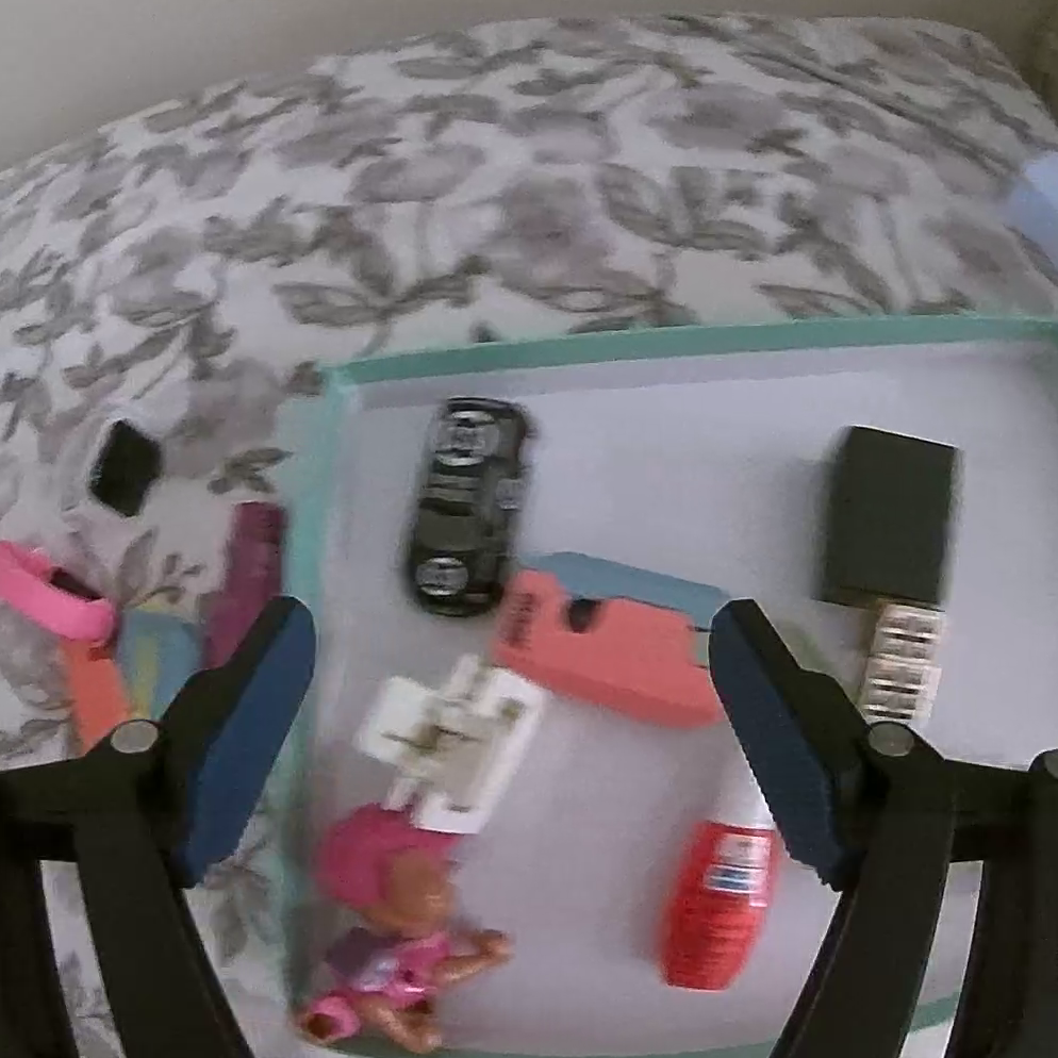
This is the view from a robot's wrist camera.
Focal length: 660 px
Guess how far the white clip is from the lens. In m, please. Answer: About 0.152 m
How much is the distance from the red bottle near (718, 895) to the black box near (889, 501)? In m, please. Answer: About 0.123 m
Measure the black toy car near (468, 507) to the white clip near (452, 725), straight line. In m, please. Answer: About 0.067 m
the black toy car, width
In m, please. Answer: About 0.034 m
Depth of the red bottle from the viewer? In m, please. Answer: About 0.137 m
How far into the scene is the pink doll, counting from the camera? In m, please. Answer: About 0.138 m
Give the true size of the black toy car along its longest axis. In m, please. Answer: About 0.070 m
